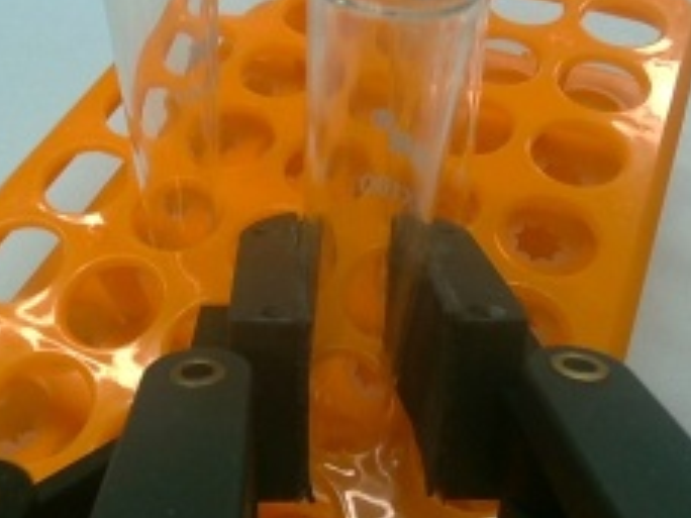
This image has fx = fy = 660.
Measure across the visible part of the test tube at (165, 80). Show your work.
Real size: about 1.4 cm
Endpoints: (120, 82), (217, 78)
Apparent size = sqrt((217 - 120)^2 + (82 - 78)^2) = 97 px
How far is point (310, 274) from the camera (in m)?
0.08
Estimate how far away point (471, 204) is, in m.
0.13
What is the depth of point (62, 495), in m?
0.07
